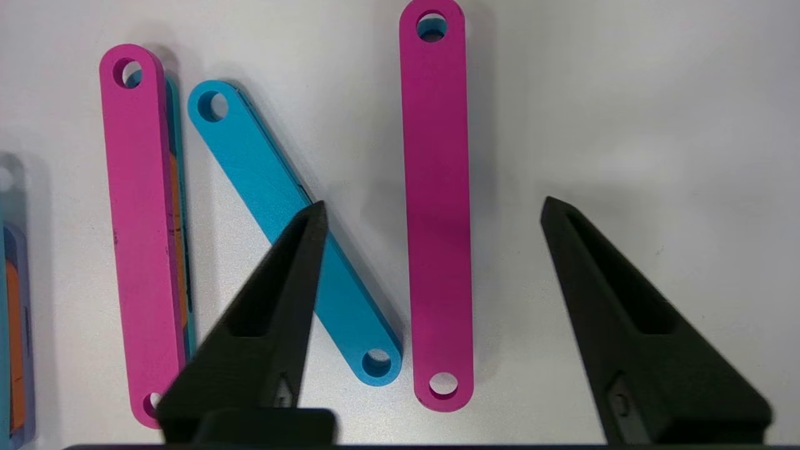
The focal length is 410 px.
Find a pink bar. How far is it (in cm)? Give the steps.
Position in the image: (432, 60)
Edge pixels: (407, 206), (468, 204)
Size in pixels = sqrt((468 - 407)**2 + (206 - 204)**2) = 61 px
Actual size ~ 1.9 cm
Distance = focal length * actual size / size in pixels = 410 * 1.9 / 61 = 12.8 cm
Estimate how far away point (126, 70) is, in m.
0.14
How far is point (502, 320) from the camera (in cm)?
13.9
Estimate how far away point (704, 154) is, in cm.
13.0
